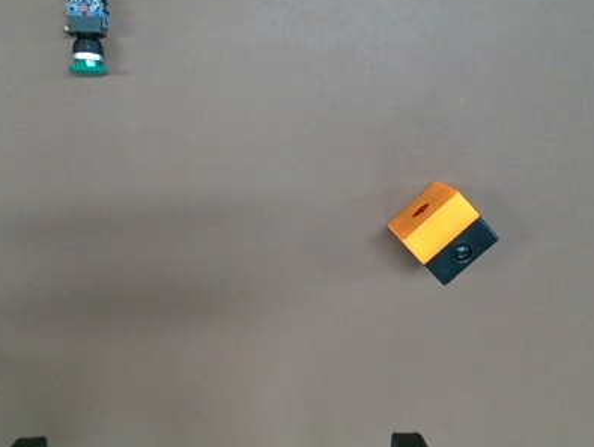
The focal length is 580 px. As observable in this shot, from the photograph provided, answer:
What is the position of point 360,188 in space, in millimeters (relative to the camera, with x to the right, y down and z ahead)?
(67, -37, 636)

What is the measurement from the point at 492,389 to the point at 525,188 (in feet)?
0.784

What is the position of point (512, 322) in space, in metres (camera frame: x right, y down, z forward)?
(0.246, 0.114, 0.681)

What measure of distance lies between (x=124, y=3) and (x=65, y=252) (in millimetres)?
271

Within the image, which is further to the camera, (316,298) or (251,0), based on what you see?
(316,298)

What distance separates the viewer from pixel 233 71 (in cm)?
60.1

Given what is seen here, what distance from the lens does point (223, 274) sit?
64.7 cm

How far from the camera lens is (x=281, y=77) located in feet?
1.986

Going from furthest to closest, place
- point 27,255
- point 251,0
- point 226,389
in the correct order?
point 226,389, point 27,255, point 251,0

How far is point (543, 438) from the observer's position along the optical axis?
2.353 feet

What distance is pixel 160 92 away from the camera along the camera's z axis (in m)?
0.600

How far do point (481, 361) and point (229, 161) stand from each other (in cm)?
37.3

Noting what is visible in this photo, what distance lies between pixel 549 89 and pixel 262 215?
329 millimetres

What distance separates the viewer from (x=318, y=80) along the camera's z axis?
23.95 inches

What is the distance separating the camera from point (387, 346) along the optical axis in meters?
0.678

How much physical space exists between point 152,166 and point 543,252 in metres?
0.441

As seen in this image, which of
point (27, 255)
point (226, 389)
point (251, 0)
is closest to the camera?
point (251, 0)

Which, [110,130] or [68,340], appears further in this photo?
[68,340]

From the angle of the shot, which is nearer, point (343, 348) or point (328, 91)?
point (328, 91)

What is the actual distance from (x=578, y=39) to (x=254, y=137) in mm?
347

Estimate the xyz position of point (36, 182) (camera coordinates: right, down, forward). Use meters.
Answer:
(-0.281, -0.044, 0.611)

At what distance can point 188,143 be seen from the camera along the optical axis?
61.3 cm

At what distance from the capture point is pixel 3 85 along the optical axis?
58.7 centimetres
